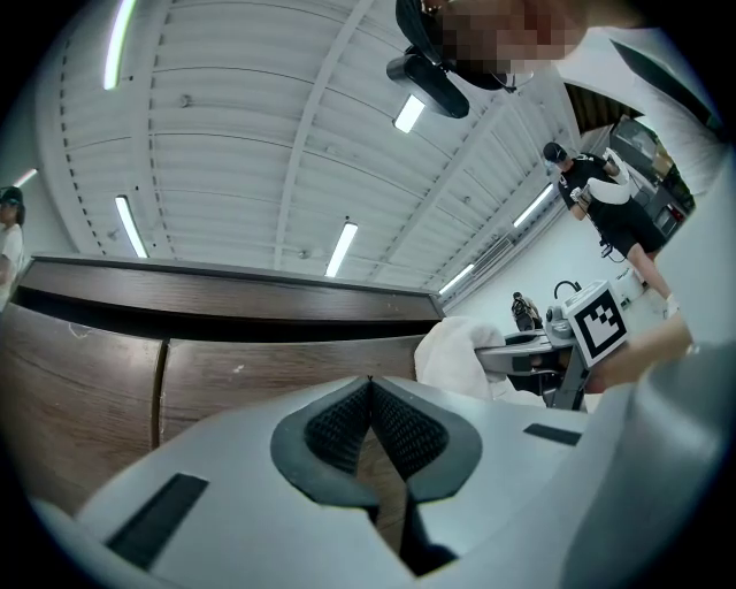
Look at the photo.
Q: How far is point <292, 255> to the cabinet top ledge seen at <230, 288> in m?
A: ~2.96m.
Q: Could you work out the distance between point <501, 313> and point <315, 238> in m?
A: ~4.84m.
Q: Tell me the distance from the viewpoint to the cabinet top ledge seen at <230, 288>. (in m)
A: ~0.16m.
